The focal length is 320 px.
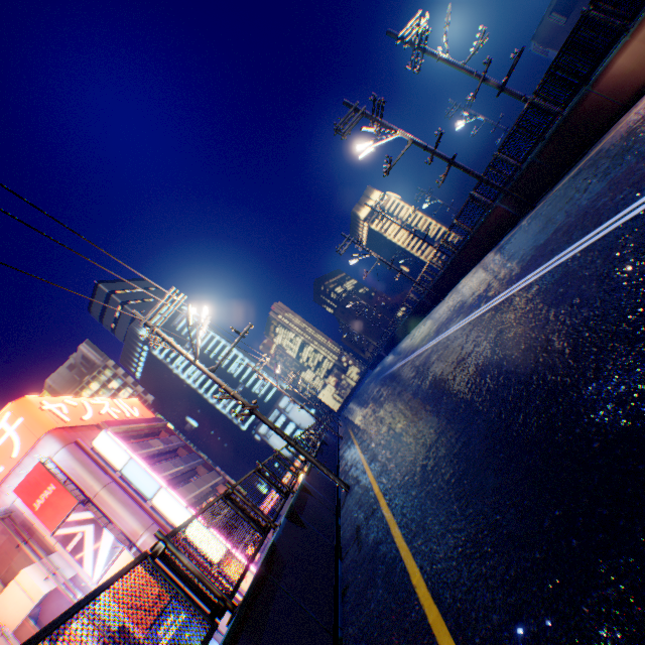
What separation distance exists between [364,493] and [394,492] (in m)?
2.29

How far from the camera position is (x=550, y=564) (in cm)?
221

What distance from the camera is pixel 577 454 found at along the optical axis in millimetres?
2631

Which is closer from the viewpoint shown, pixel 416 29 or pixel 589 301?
pixel 589 301

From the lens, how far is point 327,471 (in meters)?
10.3

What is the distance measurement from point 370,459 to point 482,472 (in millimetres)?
6931

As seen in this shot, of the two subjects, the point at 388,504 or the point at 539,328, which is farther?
the point at 388,504

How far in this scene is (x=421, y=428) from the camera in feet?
23.6

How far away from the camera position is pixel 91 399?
3247cm

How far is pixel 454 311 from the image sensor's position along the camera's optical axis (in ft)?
49.0

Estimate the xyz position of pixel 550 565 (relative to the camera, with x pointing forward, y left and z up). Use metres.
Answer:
(2.20, -1.56, -1.66)

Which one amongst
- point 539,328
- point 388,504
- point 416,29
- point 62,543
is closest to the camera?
point 539,328

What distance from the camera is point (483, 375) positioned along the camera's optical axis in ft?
19.2

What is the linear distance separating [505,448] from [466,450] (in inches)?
36.6

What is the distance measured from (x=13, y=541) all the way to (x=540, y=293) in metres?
34.9

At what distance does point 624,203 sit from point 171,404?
86.0 meters

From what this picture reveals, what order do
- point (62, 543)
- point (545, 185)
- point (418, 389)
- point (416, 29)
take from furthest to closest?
point (62, 543) → point (416, 29) → point (545, 185) → point (418, 389)

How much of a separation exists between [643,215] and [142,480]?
30.9 meters

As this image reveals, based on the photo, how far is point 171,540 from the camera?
387cm

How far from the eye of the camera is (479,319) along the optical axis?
9.10 meters

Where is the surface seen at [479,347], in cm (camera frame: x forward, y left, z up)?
(730, -355, -56)

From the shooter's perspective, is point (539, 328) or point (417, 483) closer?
point (539, 328)

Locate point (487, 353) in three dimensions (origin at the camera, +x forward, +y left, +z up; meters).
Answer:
(6.49, -3.32, -0.62)
